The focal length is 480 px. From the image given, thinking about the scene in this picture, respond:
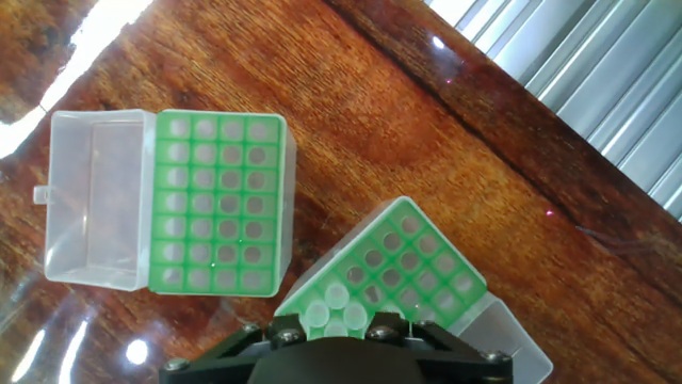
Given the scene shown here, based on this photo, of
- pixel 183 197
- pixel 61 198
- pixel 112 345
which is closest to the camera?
pixel 183 197

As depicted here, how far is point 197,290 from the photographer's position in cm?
32.3

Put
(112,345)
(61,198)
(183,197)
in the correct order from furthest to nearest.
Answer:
1. (112,345)
2. (61,198)
3. (183,197)

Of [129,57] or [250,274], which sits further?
[129,57]

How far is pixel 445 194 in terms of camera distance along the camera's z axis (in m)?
0.46

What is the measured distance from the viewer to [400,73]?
0.46 meters

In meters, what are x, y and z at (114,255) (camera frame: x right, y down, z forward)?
(-0.190, 0.056, 0.400)

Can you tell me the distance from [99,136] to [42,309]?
0.638 feet

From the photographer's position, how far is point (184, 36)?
0.46 m

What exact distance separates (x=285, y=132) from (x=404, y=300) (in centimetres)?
13.9

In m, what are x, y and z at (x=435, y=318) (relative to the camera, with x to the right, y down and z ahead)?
(0.061, 0.088, 0.325)

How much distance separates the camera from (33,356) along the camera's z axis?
0.45 metres

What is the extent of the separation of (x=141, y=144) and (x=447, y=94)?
0.28 metres

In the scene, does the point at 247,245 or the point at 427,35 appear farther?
the point at 427,35

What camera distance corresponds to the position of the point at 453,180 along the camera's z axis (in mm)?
459

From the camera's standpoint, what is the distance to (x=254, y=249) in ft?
1.07

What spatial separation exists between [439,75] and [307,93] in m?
0.13

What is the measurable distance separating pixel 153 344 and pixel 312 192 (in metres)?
0.21

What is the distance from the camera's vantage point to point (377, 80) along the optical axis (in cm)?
45.9

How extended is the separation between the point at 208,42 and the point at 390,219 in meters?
0.26

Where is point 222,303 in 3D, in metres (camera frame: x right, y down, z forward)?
(-0.115, 0.109, 0.457)

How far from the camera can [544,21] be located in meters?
0.46

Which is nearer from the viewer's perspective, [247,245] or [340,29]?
[247,245]
